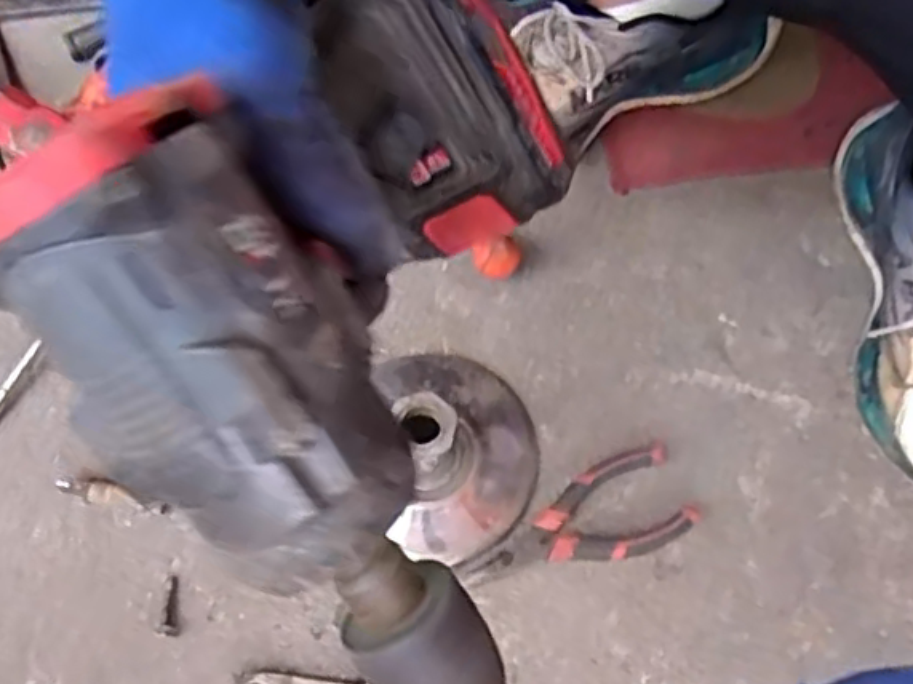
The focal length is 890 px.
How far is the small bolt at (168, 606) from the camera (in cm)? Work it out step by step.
Endpoints: (168, 575), (168, 636)
Physical span: about 3.7 cm
Apparent span = 636 - 575 = 61 px
Distance = focal length * physical span / apparent span = 890 * 3.7 / 61 = 54.0 cm
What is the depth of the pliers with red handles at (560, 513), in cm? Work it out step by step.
Endpoints: (454, 570), (665, 459)
Physical span: about 14.5 cm
Apparent span = sqrt((665 - 454)^2 + (570 - 459)^2) = 238 px
Distance = focal length * physical span / apparent span = 890 * 14.5 / 238 = 54.2 cm
